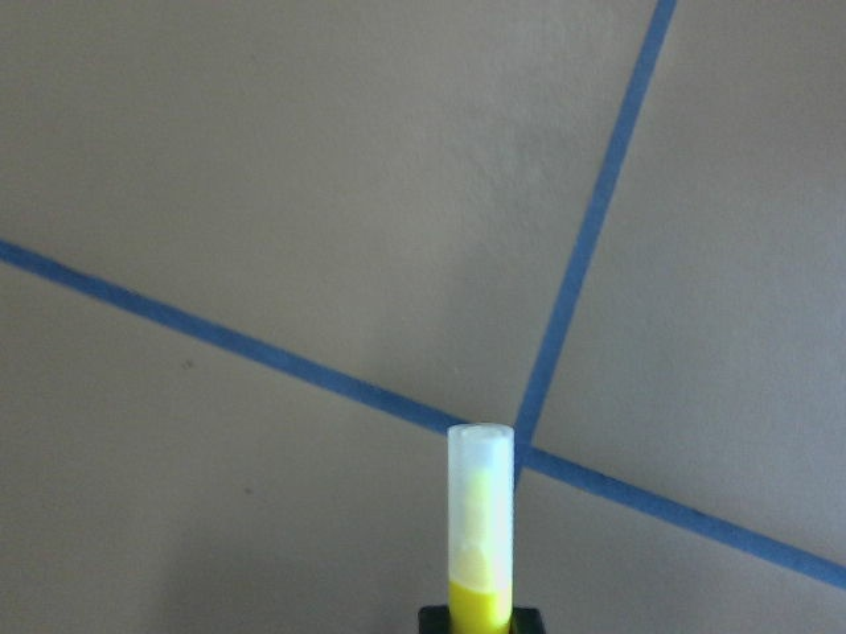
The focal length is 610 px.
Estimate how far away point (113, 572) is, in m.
0.27
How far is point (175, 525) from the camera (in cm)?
27.4
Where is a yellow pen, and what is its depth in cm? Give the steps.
Pixel: (480, 449)
Edge pixels: (448, 528), (512, 528)
Size in the image = 512 - 448 = 64 px
True size: about 1.5 cm
Distance = focal length * true size / size in the image = 610 * 1.5 / 64 = 14.3 cm
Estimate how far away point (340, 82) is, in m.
0.32
